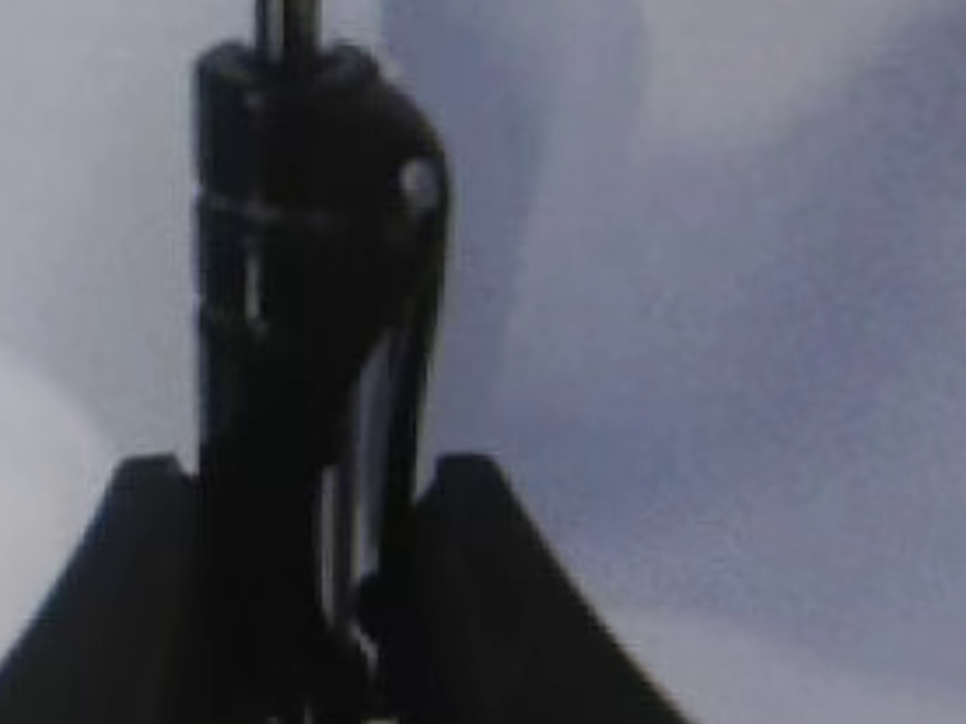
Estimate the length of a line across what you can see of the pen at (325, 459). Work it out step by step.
True size ≈ 1.4 cm
Edge pixels: (201, 459), (411, 459)
Size in the image = 411 - 201 = 210 px
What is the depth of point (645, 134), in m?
0.119
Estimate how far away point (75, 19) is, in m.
0.121
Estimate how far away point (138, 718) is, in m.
0.083
